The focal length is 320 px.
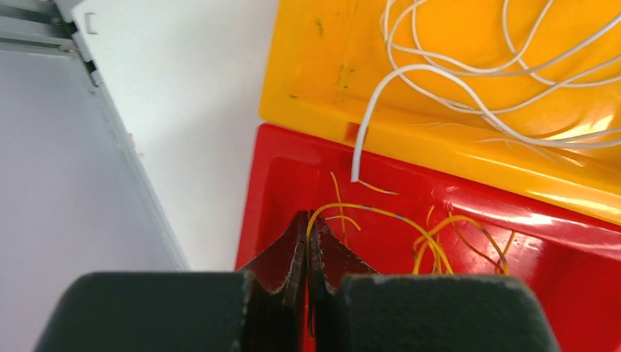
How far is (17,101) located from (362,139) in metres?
0.27

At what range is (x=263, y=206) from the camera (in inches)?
4.94

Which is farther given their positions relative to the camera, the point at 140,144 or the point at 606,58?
the point at 140,144

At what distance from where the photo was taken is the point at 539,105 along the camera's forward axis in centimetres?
14.3

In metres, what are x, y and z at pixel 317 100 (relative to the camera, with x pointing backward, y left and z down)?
(-0.119, 0.000, -0.031)

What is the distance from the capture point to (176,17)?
0.628 ft

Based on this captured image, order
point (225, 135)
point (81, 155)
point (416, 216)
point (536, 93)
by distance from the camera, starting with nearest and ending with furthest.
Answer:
1. point (536, 93)
2. point (416, 216)
3. point (225, 135)
4. point (81, 155)

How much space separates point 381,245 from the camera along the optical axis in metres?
0.18

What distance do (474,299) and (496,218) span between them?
0.258 feet

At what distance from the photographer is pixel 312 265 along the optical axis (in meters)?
0.09

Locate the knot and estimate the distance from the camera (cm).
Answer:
(439, 254), 17.0 cm

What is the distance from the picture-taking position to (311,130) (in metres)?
0.11

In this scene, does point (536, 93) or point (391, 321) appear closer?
point (391, 321)

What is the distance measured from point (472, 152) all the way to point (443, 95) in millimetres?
69

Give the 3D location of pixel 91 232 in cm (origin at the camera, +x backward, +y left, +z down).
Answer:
(-25.0, 18.3, 4.2)

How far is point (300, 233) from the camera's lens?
0.11 m

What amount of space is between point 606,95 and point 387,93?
94 millimetres

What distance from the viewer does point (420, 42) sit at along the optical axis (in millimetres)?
150
